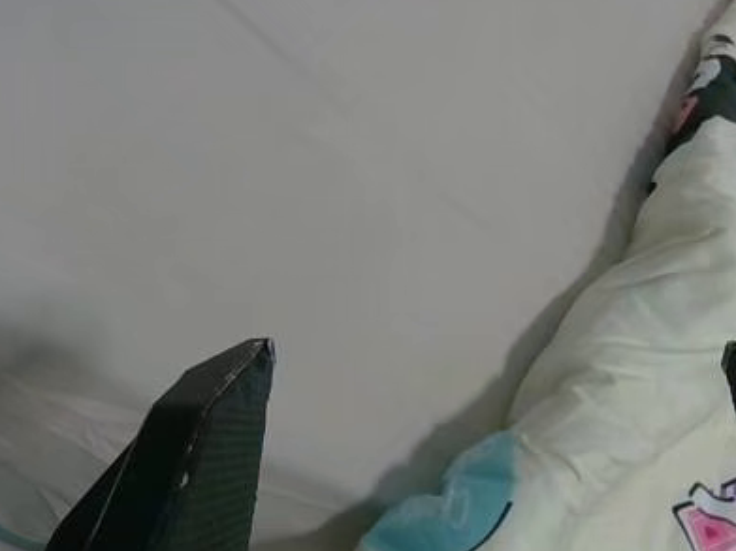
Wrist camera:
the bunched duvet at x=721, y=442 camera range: 16.7 inches
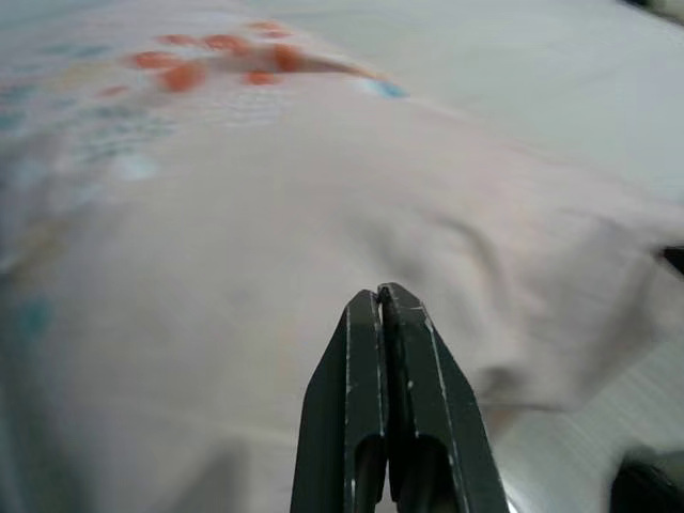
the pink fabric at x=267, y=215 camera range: 8.9 inches
